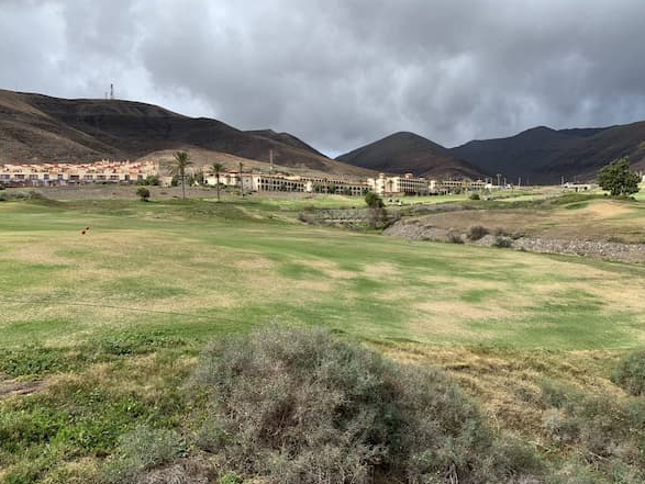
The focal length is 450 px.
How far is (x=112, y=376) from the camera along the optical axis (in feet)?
25.1

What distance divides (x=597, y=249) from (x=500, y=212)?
31274 mm

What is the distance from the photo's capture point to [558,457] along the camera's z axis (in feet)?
24.9

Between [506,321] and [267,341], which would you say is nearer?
[267,341]

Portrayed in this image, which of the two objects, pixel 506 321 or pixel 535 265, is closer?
pixel 506 321

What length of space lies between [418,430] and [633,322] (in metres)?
14.5

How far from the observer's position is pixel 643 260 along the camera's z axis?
40708mm

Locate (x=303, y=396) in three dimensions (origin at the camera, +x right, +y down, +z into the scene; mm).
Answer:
(-256, 2098, 6087)

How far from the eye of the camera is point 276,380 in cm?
647

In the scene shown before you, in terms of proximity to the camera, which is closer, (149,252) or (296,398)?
(296,398)

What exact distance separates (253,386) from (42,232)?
25.0 meters

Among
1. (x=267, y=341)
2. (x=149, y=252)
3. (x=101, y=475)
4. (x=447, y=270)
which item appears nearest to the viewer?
(x=101, y=475)

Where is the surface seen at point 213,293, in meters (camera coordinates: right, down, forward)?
(-3.56, 1.69, 14.58)

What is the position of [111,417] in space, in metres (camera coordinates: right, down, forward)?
(-3.09, 2.57, 6.51)

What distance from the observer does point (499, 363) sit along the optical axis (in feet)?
36.4

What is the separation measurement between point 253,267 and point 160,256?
4.07m

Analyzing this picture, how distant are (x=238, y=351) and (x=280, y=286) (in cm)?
926

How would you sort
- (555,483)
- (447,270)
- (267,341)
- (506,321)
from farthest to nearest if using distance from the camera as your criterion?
(447,270)
(506,321)
(267,341)
(555,483)

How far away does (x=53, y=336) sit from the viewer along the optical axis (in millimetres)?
9184

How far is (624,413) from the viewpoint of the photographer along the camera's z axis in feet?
29.6

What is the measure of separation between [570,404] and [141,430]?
808 cm

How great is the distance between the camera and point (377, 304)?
52.9 ft

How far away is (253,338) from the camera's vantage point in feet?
26.2
